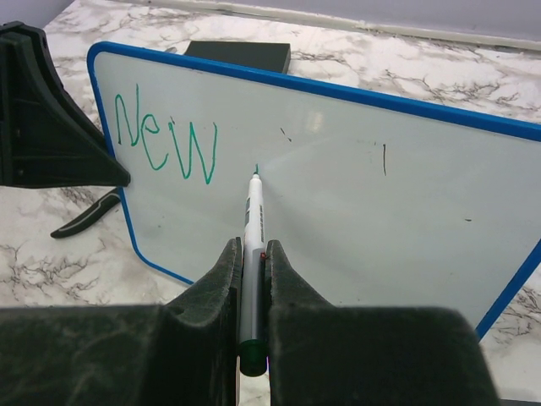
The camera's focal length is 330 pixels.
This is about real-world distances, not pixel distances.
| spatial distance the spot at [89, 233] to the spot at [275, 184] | 27.6 centimeters. |
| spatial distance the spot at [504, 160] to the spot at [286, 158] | 11.3 centimeters. |
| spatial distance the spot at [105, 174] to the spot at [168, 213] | 5.8 centimeters. |
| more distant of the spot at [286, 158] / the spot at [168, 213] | The spot at [168, 213]. |
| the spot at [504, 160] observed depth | 15.7 centimeters. |
